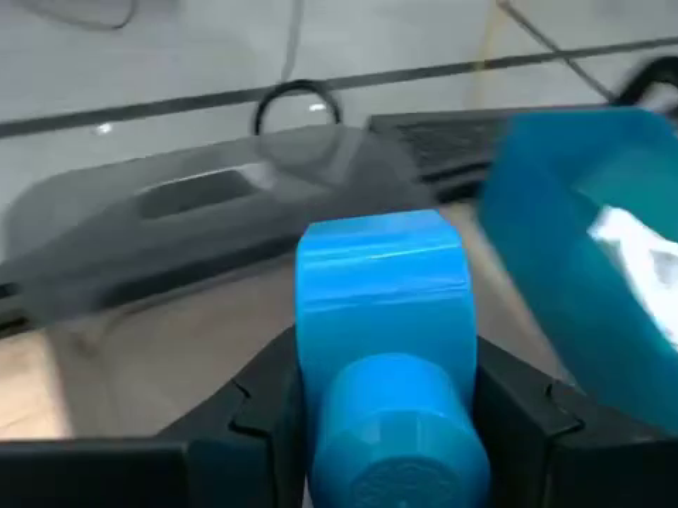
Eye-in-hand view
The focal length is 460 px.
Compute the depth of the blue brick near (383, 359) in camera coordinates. around 7.6 centimetres
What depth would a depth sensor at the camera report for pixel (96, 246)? around 17.0 centimetres
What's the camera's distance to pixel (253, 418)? around 6.3 centimetres
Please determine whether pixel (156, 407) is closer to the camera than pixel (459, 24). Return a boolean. true
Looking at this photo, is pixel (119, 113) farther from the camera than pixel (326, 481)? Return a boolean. true
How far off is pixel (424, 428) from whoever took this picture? around 6.2 centimetres
